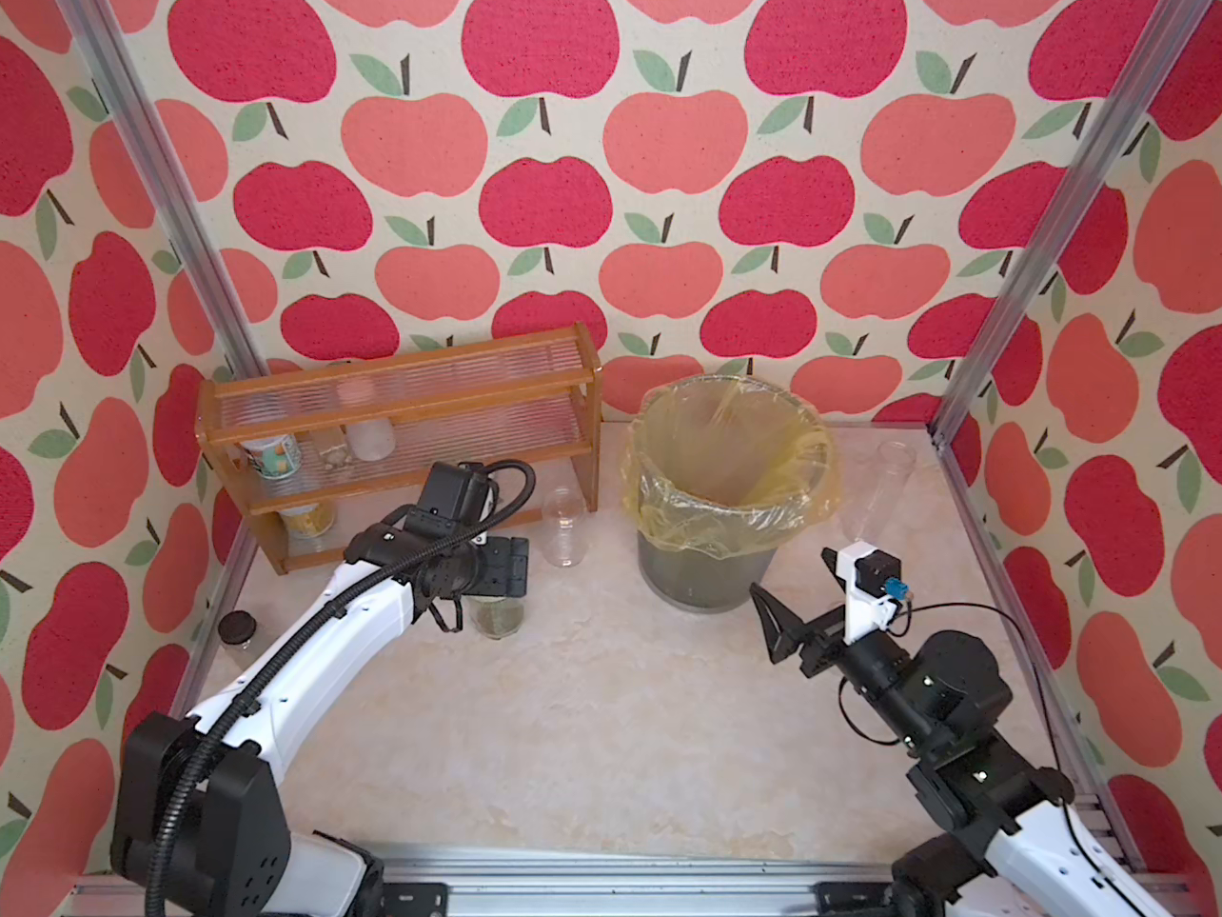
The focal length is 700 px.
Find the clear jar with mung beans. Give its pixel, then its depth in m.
(563, 508), 0.993 m
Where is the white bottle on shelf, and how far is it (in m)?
(371, 439), 0.971 m
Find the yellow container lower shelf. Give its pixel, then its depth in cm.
(312, 519), 102.3 cm
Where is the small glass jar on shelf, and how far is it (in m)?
(339, 463), 0.964 m
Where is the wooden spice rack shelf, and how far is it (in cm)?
(285, 448), 93.0 cm
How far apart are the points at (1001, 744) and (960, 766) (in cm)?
4.6
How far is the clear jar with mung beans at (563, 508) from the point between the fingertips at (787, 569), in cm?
35.6
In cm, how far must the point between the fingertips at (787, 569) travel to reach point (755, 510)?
7.7
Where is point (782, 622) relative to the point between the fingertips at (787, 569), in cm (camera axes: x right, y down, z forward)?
-2.9, 4.1, -7.8
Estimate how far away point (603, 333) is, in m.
1.14
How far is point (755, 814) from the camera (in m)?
0.83
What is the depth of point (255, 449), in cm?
92.0
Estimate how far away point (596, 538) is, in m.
1.09
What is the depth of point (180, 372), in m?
0.96
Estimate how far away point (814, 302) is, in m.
1.10
